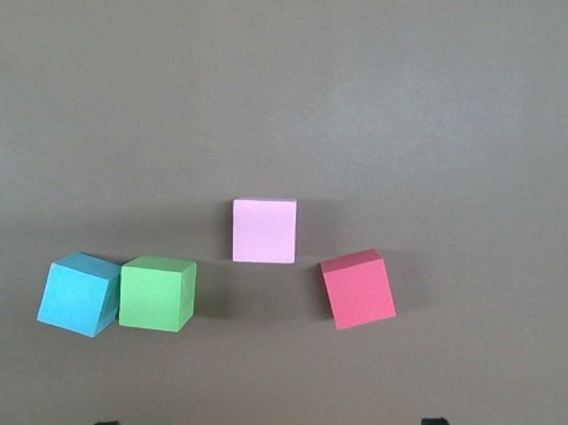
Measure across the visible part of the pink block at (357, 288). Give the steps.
Physical span: about 5.9 cm
Opposite edges: (328, 296), (388, 281)
Apparent span = sqrt((388 - 328)^2 + (296 - 281)^2) = 62 px
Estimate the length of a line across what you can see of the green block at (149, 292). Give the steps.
Physical span: about 7.2 cm
Opposite edges: (121, 290), (194, 296)
Apparent span = sqrt((194 - 121)^2 + (296 - 290)^2) = 73 px
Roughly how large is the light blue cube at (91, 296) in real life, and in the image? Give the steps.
Physical span: about 7.0 cm
Opposite edges: (46, 283), (118, 304)
Apparent span = sqrt((118 - 46)^2 + (304 - 283)^2) = 75 px
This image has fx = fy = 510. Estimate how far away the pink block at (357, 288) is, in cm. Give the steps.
Depth = focal length * physical span / apparent span = 510 * 5.9 / 62 = 48.5 cm
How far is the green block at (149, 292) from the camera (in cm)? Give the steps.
Depth = focal length * physical span / apparent span = 510 * 7.2 / 73 = 50.3 cm
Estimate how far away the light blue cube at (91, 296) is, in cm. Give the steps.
Depth = focal length * physical span / apparent span = 510 * 7.0 / 75 = 47.6 cm
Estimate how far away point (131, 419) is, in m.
0.57
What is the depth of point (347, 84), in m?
0.52
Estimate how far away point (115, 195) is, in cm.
53.6
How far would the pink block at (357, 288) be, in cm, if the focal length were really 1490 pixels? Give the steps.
Depth = focal length * physical span / apparent span = 1490 * 5.9 / 62 = 141.8 cm
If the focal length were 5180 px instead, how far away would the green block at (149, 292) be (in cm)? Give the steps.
Depth = focal length * physical span / apparent span = 5180 * 7.2 / 73 = 510.9 cm
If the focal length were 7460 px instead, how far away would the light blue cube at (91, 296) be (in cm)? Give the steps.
Depth = focal length * physical span / apparent span = 7460 * 7.0 / 75 = 696.3 cm
